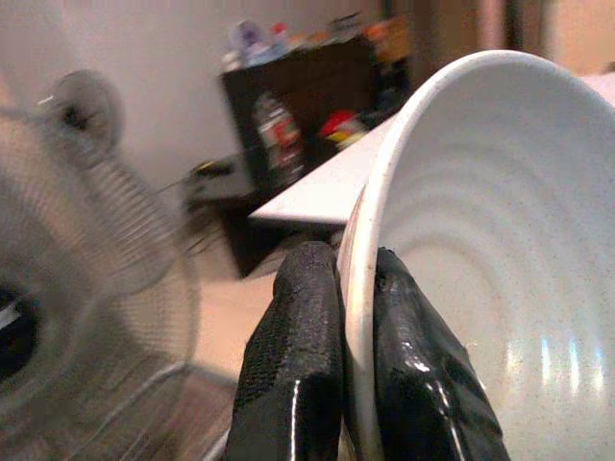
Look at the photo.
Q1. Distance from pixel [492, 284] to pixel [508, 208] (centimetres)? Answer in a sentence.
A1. That's roughly 3 centimeters.

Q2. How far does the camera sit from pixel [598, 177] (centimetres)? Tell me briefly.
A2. Somewhere near 14 centimeters.

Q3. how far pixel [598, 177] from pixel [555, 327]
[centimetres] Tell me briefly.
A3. Roughly 6 centimeters.

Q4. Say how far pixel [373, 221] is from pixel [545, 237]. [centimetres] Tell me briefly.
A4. Roughly 11 centimeters.

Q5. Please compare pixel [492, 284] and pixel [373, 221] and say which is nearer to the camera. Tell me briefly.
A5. Pixel [373, 221], it seems.

